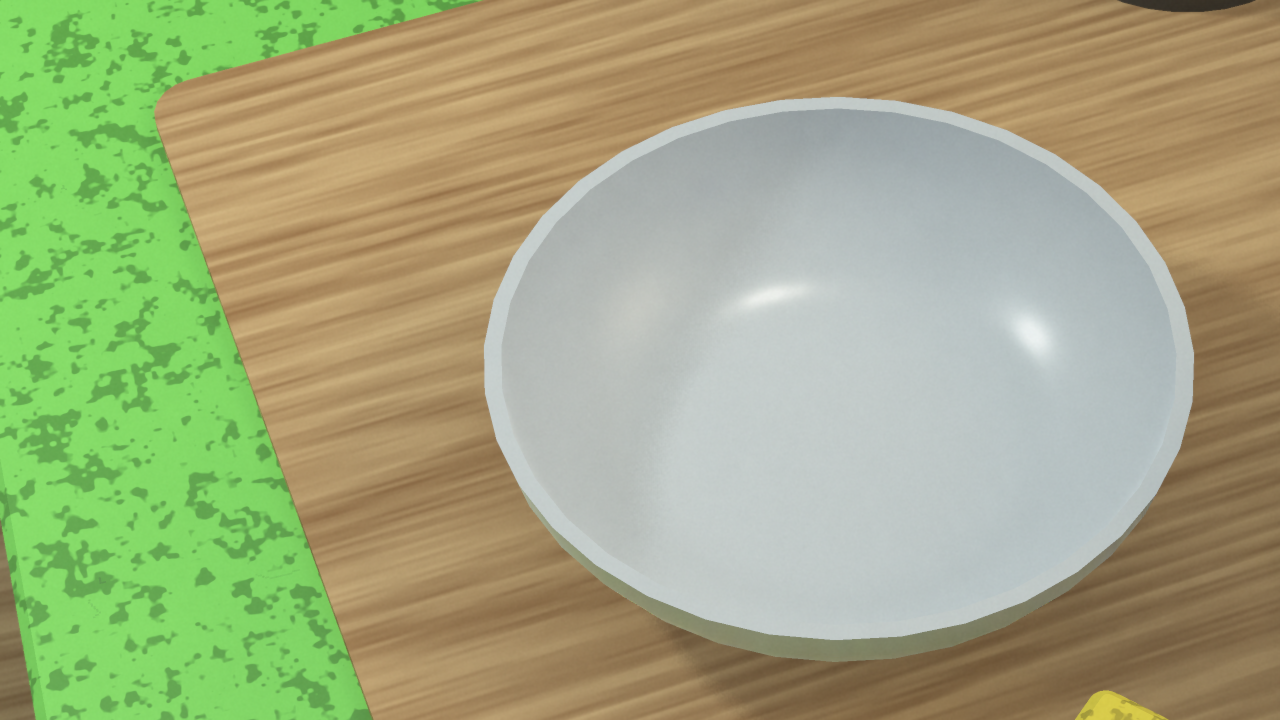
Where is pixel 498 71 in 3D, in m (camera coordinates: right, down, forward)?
(-0.028, -0.058, 0.657)

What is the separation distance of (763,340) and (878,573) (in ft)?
0.19

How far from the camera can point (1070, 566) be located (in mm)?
534

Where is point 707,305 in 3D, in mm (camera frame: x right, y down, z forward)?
(12, -10, 606)

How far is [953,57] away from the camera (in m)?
0.66

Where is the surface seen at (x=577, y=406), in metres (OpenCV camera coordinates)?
(-0.011, 0.008, 0.586)

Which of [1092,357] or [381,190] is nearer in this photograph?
[1092,357]

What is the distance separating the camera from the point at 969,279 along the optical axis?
0.60m

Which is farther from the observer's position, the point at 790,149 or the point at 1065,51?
the point at 1065,51

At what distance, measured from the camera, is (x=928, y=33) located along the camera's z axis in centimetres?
66.0

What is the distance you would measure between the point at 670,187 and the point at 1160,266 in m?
0.09

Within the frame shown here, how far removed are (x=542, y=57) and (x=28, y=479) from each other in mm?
138

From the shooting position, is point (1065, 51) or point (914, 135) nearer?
point (914, 135)

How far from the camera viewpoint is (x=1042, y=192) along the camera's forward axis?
0.60 metres

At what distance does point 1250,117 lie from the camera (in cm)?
64.2

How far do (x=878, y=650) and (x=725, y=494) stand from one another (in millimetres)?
60

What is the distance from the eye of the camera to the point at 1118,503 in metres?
0.56

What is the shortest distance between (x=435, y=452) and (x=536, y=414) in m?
0.03

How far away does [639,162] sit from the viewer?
597 mm

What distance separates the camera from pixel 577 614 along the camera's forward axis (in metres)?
0.57
